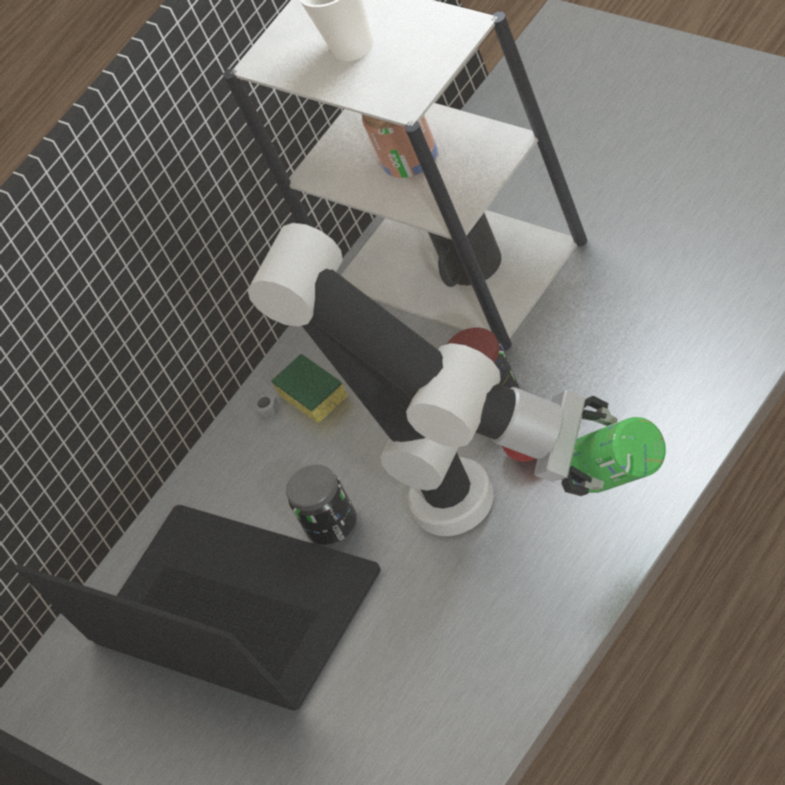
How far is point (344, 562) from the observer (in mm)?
3384

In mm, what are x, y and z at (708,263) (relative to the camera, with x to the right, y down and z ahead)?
(454, -186, 3537)

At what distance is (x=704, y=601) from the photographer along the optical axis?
13.941 ft

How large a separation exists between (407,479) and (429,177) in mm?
404

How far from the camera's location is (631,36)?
12.737 feet

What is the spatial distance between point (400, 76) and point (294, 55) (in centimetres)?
17.8

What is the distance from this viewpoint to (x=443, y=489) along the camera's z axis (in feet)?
10.915

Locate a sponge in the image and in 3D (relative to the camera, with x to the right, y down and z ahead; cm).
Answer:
[309, 388], at (-12.0, -0.6, 357.5)

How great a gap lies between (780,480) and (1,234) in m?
1.562

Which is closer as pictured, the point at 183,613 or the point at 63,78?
the point at 183,613

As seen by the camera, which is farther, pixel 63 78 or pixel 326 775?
pixel 63 78

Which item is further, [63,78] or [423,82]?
[63,78]

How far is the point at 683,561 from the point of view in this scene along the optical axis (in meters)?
4.315

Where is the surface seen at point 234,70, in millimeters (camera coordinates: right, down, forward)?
(-219, -445, 3402)

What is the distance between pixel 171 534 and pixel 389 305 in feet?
1.588

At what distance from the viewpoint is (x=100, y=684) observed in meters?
3.397

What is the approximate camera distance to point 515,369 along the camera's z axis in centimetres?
352.4

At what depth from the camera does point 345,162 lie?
3.555 metres
